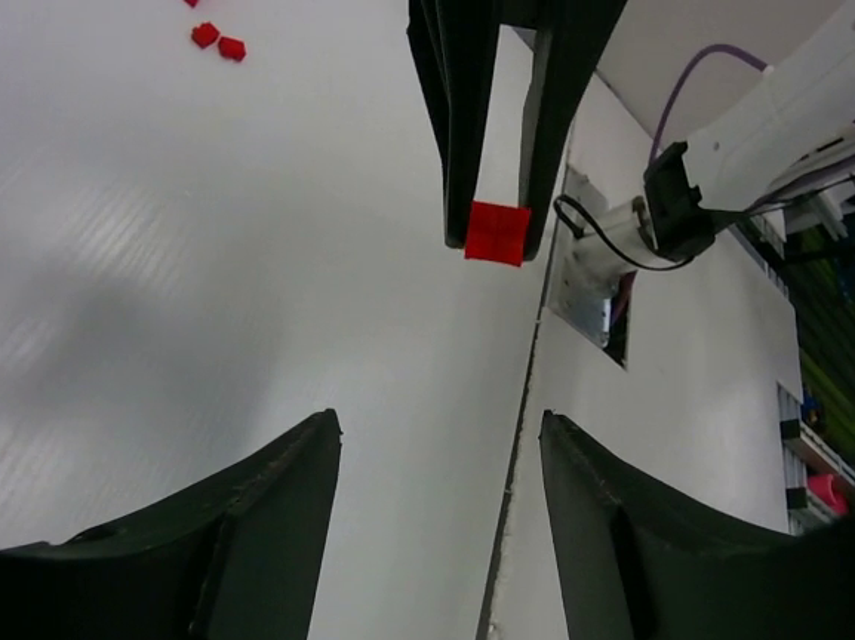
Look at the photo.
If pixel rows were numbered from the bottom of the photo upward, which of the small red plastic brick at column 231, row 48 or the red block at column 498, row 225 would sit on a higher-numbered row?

the small red plastic brick

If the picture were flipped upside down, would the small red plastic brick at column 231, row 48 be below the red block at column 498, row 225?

yes

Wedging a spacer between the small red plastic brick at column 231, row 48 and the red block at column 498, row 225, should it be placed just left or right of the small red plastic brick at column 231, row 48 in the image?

right

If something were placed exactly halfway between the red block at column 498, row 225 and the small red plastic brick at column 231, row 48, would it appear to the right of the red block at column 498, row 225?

no

